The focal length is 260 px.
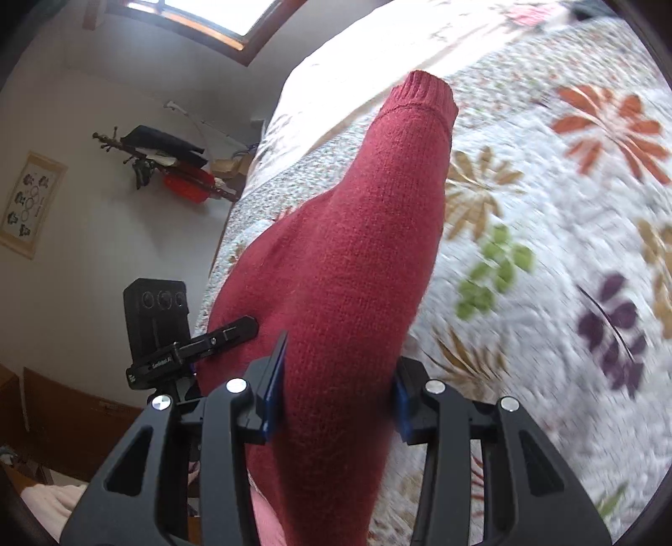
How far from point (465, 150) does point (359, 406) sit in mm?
327

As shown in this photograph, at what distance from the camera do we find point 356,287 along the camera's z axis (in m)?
0.09

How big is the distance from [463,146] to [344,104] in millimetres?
429

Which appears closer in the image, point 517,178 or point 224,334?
point 224,334

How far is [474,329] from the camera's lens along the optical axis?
0.672 feet

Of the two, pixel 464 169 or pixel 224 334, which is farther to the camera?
pixel 464 169

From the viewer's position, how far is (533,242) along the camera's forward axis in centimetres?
18.7

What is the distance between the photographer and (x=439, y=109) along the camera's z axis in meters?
0.13

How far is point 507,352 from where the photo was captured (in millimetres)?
175

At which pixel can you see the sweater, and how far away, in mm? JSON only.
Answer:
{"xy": [357, 273], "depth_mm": 93}

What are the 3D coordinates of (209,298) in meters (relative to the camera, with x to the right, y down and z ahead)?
(-0.425, 0.075, 0.783)

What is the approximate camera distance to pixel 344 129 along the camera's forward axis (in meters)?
0.52

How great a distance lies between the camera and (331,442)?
0.08 metres

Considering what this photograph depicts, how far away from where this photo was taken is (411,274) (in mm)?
95

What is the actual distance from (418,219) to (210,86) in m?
2.61

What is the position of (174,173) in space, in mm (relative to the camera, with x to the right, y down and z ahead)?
(-1358, -856, 1712)

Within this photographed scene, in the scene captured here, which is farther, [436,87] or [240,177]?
[240,177]

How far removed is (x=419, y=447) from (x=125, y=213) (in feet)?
8.11

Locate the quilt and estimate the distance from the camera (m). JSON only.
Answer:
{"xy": [546, 252], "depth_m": 0.174}
